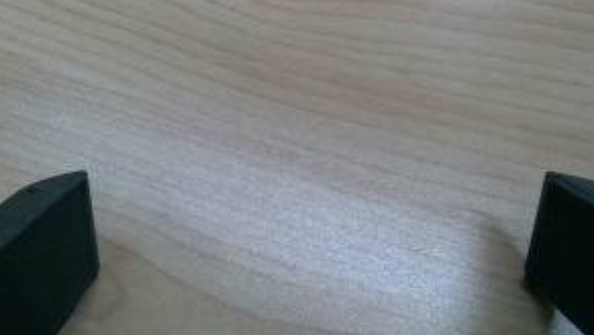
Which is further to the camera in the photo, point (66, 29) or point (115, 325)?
point (66, 29)

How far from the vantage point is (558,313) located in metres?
0.10

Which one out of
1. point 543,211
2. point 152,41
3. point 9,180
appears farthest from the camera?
point 152,41

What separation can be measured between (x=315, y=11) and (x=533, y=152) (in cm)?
7.0

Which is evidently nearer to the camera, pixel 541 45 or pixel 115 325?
pixel 115 325

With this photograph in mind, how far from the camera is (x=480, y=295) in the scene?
9.6 centimetres

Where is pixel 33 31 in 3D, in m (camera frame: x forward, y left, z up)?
(0.122, 0.076, 0.039)

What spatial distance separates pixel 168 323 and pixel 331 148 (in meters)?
0.06

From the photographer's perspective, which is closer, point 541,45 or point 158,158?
point 158,158

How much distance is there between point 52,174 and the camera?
10.3cm

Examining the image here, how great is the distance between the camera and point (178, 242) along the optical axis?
0.320 ft

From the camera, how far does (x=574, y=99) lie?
12.0cm

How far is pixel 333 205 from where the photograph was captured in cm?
10.3

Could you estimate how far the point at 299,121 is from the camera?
113 millimetres

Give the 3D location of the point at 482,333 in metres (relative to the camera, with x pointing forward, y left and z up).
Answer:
(0.093, -0.038, -0.034)

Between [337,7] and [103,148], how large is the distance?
0.08m

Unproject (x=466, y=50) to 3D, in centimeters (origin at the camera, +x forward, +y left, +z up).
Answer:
(12.5, -4.7, 3.3)

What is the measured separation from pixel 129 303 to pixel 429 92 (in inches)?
3.51

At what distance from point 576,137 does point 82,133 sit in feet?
0.41

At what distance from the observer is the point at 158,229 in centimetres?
9.9

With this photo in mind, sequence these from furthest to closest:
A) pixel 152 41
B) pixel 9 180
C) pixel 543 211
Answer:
pixel 152 41, pixel 9 180, pixel 543 211

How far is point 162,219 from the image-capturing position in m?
0.10

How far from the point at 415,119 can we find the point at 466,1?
4.7 centimetres
